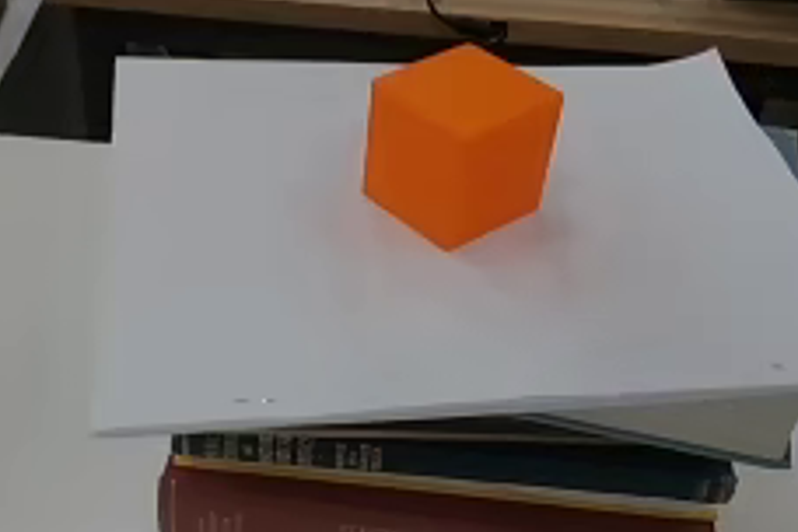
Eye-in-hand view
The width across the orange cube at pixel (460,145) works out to 6.8 centimetres.
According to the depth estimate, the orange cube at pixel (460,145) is 36.8 centimetres from the camera.
